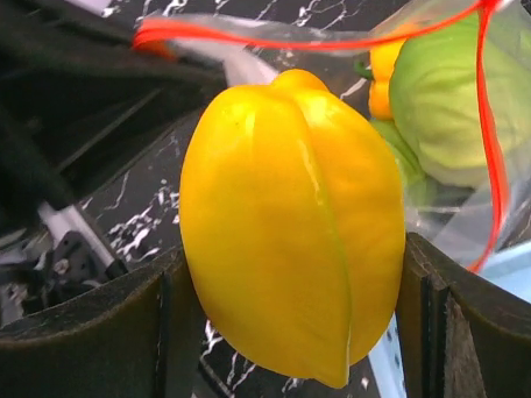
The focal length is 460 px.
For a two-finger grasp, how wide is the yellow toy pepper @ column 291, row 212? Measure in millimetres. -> 57 millimeters.
